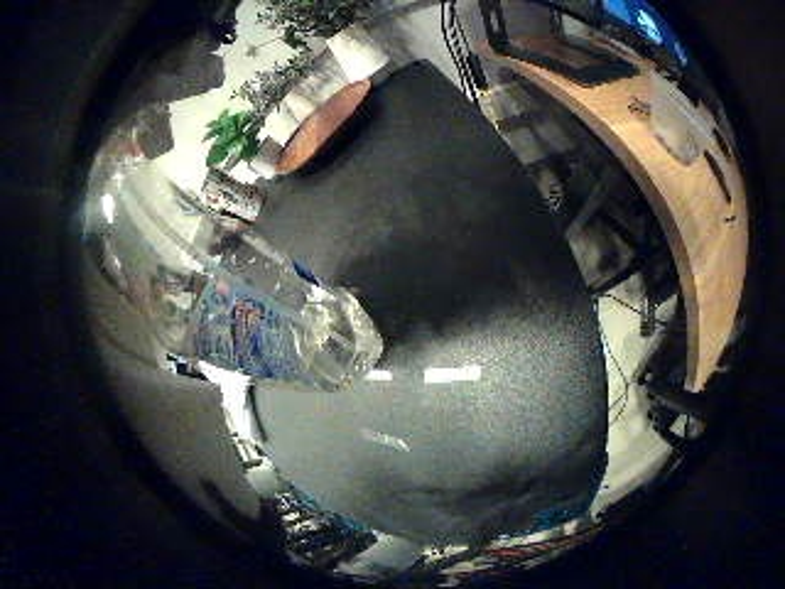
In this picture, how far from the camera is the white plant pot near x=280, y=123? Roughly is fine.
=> 35 centimeters
